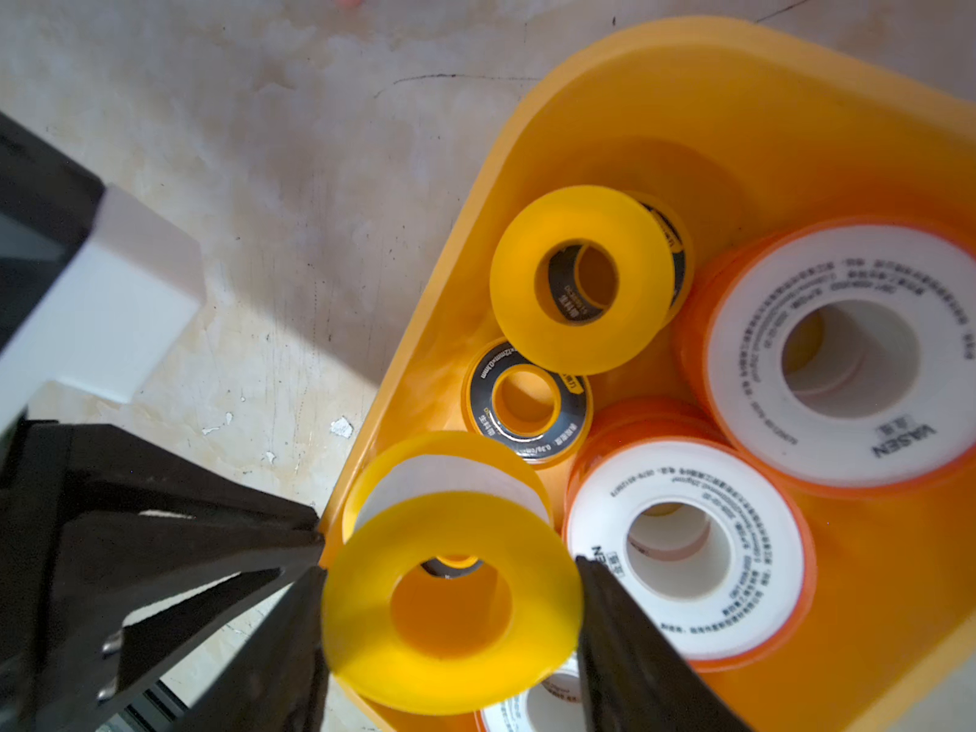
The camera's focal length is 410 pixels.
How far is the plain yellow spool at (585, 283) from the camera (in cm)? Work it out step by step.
Physical size ≈ 5.9 cm
Edges: (517, 215), (647, 344)
Size in pixels = √((647 - 517)² + (344 - 215)²) = 183 px
Depth = focal length × physical size / size in pixels = 410 × 5.9 / 183 = 13.2 cm
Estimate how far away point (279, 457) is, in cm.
24.4
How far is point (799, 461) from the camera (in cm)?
11.9
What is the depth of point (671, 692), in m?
0.06
